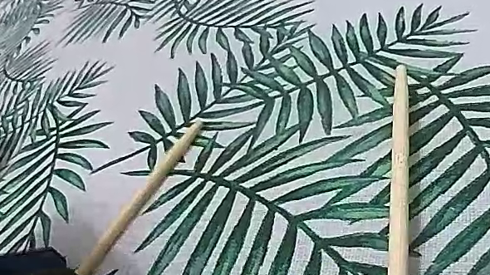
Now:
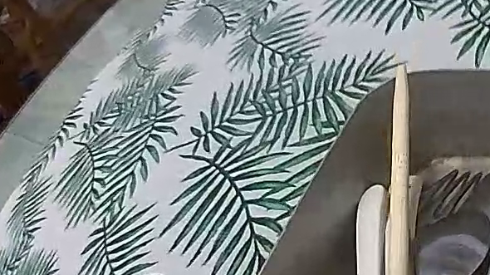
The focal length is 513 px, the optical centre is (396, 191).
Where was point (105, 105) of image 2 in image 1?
out of view
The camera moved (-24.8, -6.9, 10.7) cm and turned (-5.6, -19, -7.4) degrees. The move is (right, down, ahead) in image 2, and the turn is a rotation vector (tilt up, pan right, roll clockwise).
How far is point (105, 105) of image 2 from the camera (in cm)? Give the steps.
Match in image 1: out of view, so can't triangulate
Estimated depth ≈ 46.4 cm
